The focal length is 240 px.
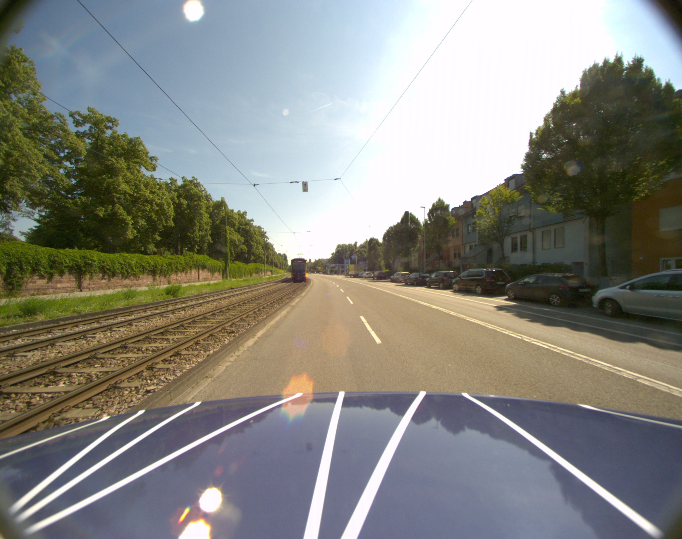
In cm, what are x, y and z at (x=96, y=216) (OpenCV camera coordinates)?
(-1908, -431, 1861)

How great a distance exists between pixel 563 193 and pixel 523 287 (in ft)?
19.3

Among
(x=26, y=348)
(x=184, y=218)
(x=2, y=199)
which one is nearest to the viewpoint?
(x=26, y=348)

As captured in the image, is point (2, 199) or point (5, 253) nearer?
point (5, 253)

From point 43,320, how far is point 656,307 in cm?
1852

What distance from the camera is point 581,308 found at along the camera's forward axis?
35.0ft

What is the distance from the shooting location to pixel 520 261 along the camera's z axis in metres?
22.4

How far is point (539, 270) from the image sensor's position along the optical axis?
635 inches

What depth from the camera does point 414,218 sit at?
42.2m

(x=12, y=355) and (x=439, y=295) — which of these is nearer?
(x=12, y=355)

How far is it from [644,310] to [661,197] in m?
11.2

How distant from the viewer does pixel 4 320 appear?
6448 mm

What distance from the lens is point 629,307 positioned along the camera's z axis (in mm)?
7887

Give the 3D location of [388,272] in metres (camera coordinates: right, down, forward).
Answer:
(9.54, 0.10, 49.52)

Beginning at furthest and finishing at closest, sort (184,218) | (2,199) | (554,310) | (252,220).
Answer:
(252,220), (184,218), (2,199), (554,310)

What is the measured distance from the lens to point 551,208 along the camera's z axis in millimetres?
15238

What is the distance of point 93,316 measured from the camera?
838cm

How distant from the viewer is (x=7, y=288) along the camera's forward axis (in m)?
12.2

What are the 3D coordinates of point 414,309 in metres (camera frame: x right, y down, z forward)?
(2.92, 1.51, 9.71)

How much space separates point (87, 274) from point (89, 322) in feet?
42.5

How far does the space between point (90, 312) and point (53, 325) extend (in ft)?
4.97

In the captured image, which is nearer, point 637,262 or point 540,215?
point 637,262

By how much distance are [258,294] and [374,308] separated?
993 centimetres
